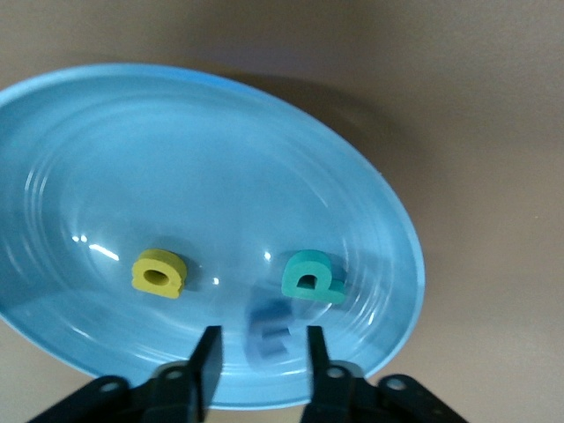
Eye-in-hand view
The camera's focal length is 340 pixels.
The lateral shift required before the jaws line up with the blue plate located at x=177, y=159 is 0.03 meters left.
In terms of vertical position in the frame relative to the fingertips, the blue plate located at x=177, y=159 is further up.
